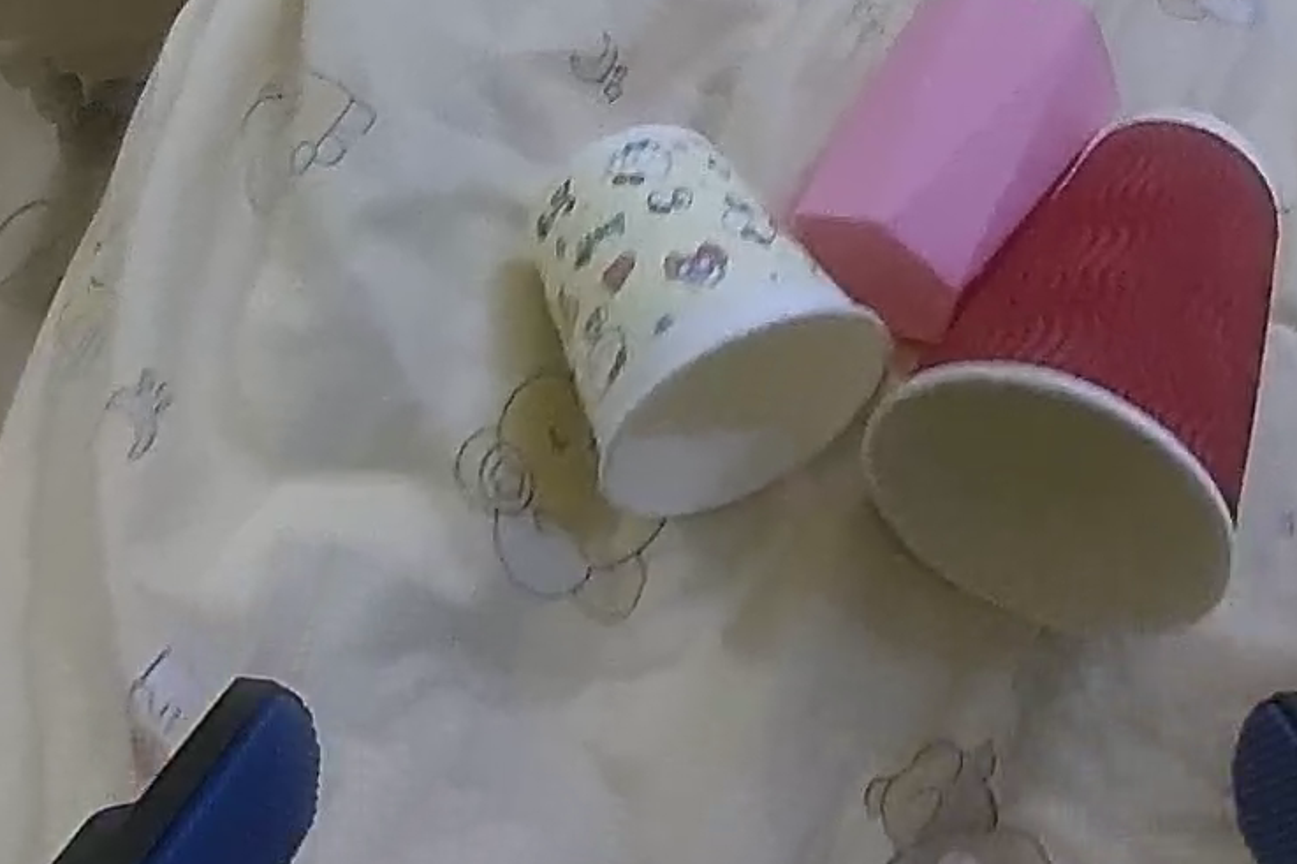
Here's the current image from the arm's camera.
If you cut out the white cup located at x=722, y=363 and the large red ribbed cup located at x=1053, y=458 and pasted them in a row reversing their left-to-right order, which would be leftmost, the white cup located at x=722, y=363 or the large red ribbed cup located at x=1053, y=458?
the large red ribbed cup
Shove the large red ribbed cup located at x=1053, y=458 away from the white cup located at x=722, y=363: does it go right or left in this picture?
right
